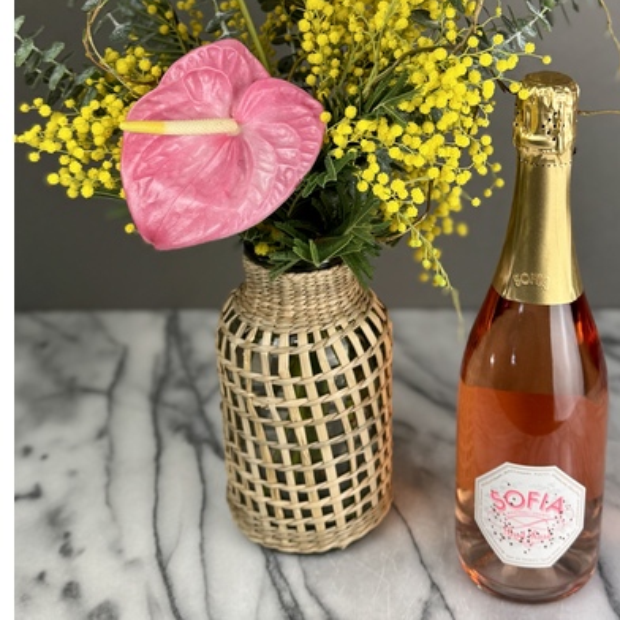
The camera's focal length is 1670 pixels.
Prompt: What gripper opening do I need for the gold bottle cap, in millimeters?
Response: 34mm

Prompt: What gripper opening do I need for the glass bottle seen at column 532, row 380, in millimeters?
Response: 86mm

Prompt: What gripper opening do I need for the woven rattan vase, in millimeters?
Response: 103mm

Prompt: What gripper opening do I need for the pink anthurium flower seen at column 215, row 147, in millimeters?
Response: 113mm

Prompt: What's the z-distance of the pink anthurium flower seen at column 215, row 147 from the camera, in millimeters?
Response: 911mm

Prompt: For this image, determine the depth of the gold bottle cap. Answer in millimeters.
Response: 926mm

